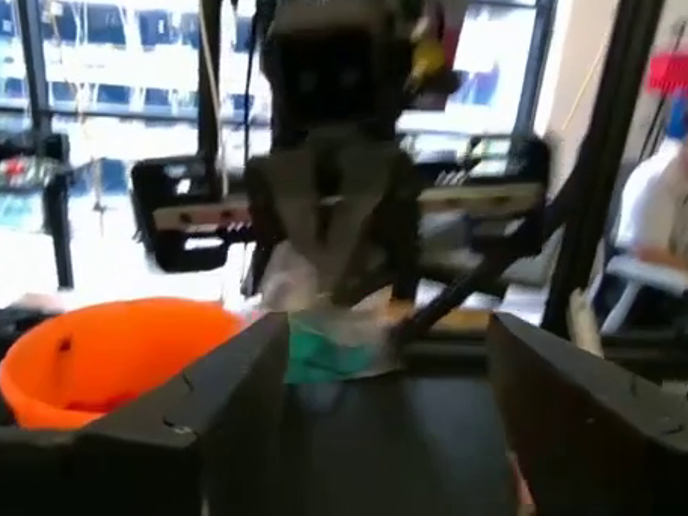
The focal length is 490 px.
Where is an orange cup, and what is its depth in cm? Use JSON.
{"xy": [110, 349], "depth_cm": 43.3}
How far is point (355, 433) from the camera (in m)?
0.495
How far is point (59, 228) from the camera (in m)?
2.057
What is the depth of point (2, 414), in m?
0.480
